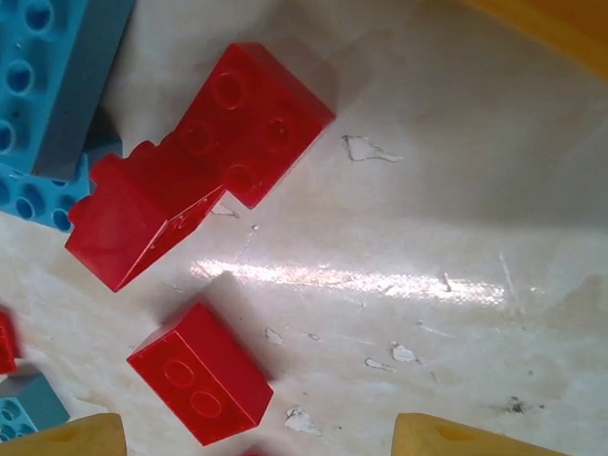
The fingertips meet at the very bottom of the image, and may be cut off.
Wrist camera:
Q1. What advance is still needed to bring the fingertips level with the single red brick near <201, 374>? Answer in cm. Just the number.
A1. 5.9

Q2. Left or right of the claw is the single red brick near <201, 374>?
A2. left

